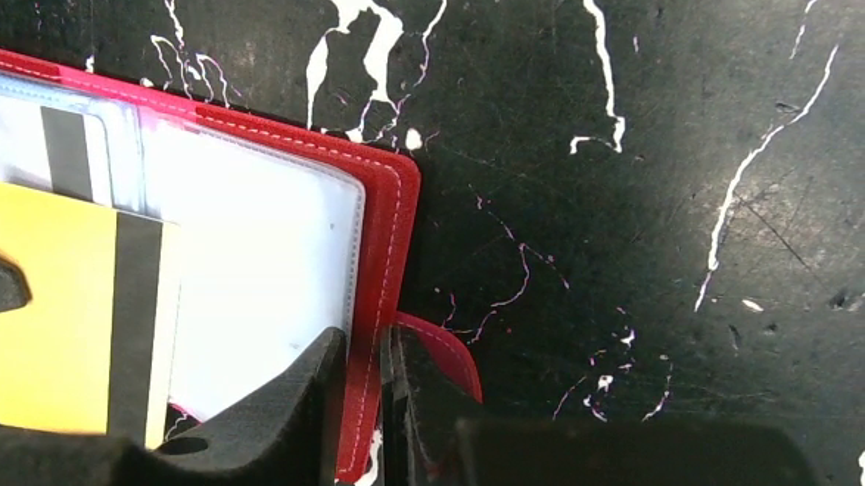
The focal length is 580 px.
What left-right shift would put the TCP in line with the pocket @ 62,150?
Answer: left: 79 mm
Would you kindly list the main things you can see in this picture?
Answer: Red wallet-like holder with clear pockets, yellow card with a dark stripe, black gripper fingers, black marble-patterned surface
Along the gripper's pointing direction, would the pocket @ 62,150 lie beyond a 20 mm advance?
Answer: yes
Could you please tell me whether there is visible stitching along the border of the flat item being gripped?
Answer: Yes, there is.
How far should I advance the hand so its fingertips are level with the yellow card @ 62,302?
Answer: 19 mm
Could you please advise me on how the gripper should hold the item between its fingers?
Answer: Pinch it gently by its edge and keep it level so that nothing slides out.
